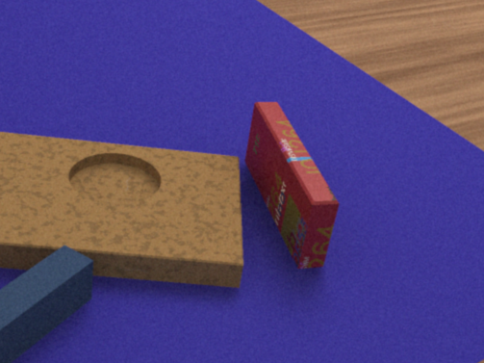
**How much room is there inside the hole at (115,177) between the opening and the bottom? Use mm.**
4

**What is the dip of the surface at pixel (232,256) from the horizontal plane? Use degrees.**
0

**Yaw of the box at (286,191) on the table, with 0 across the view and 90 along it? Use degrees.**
74

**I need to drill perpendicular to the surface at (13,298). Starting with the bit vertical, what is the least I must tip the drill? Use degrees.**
0

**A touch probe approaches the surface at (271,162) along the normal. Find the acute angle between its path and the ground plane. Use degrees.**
0

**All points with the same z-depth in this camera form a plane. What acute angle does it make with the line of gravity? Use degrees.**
34

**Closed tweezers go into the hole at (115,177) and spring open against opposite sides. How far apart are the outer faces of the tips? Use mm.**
31

